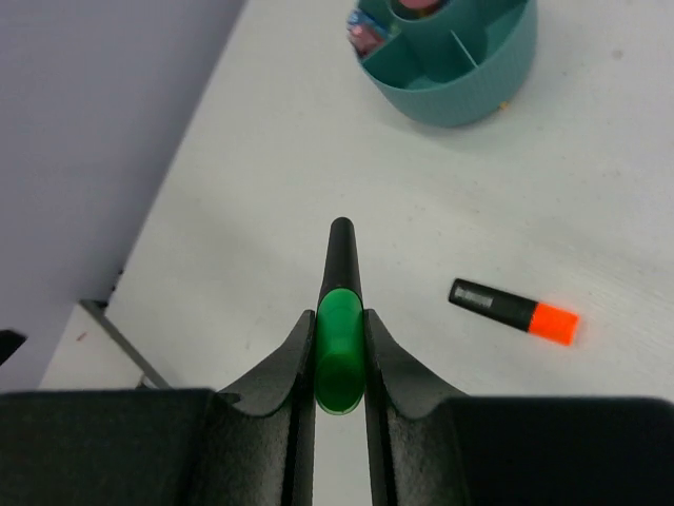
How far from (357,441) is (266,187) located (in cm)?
30.7

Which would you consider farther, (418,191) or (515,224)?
(418,191)

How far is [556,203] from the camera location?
356 mm

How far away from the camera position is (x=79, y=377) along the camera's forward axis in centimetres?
61.9

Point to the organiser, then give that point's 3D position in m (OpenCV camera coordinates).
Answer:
(455,65), at (0.096, -0.168, 0.358)

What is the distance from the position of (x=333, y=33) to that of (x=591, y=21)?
0.273m

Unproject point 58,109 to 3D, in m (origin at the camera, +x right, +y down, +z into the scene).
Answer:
(-0.353, -0.185, 0.504)

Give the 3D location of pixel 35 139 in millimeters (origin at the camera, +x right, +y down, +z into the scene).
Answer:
(-379, -146, 500)

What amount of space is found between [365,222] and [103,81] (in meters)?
0.394

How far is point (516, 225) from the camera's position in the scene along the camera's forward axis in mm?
370

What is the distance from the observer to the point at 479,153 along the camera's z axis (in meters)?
0.393

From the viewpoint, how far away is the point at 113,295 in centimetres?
62.3

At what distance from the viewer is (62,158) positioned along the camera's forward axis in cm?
53.2

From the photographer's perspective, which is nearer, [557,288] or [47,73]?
[557,288]

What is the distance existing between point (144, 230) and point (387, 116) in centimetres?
39.3

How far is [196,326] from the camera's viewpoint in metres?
0.534

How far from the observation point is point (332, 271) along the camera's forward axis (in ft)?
0.526

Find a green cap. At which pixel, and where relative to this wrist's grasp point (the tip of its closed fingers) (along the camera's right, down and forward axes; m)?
(339, 335), offset (0.000, 0.004, -0.031)

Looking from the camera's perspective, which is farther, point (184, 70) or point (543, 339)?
point (184, 70)
